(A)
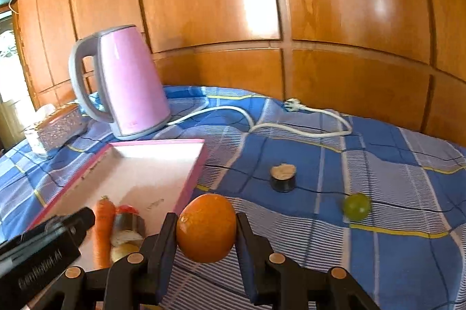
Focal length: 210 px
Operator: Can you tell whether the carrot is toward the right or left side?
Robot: Left.
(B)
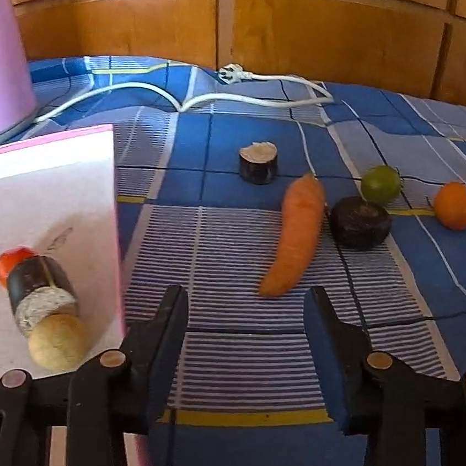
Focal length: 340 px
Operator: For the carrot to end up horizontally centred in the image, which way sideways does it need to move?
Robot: Left.
